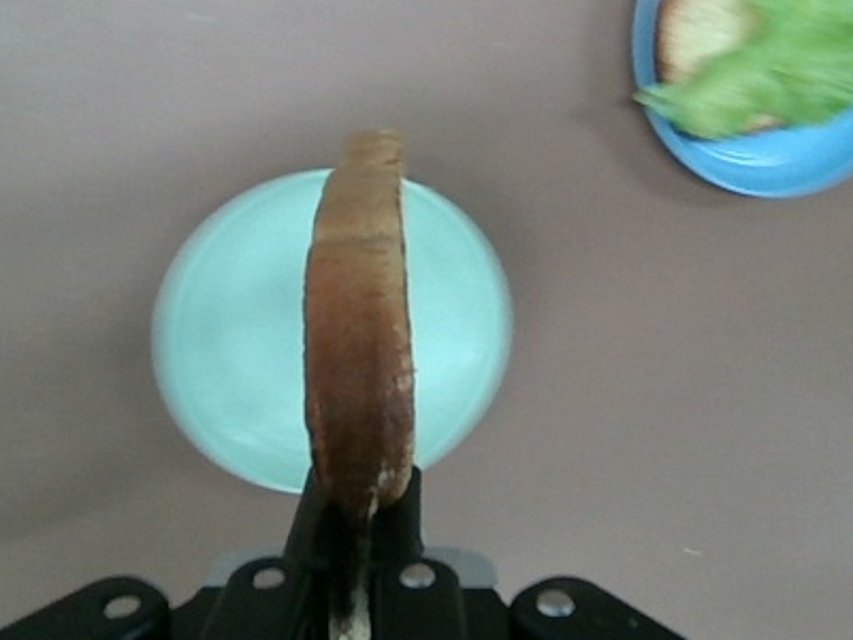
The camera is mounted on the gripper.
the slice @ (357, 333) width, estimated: 0.7 inches.
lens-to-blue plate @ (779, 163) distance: 20.8 inches.
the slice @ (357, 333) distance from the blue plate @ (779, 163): 18.2 inches.
